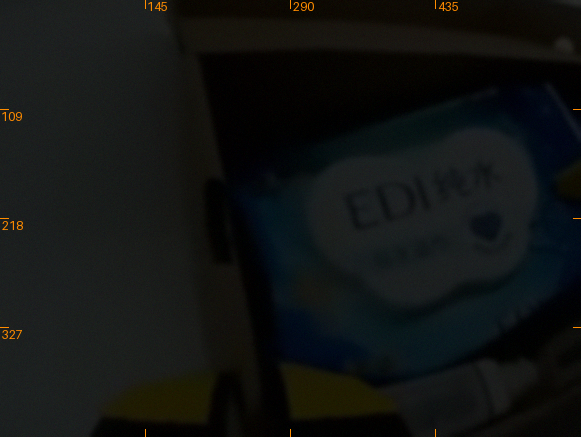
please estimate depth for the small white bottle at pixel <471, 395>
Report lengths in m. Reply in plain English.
The camera is 0.173 metres from the small white bottle at pixel <471, 395>.
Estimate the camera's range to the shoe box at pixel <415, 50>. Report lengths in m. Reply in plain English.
Roughly 0.199 metres from the viewpoint.
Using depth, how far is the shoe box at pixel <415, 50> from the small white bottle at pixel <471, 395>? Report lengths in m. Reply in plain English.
0.149 metres
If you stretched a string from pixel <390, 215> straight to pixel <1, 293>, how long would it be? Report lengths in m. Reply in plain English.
It comes to 0.177 metres.
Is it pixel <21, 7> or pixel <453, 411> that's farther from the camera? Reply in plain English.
That would be pixel <21, 7>.
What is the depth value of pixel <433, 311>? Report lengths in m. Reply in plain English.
It's roughly 0.182 metres from the lens.
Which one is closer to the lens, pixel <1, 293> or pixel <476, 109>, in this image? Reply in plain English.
Pixel <1, 293> is nearer.
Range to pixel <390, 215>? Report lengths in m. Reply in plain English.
Approximately 0.195 metres.
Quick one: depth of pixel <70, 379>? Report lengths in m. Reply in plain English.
It's about 0.176 metres away.
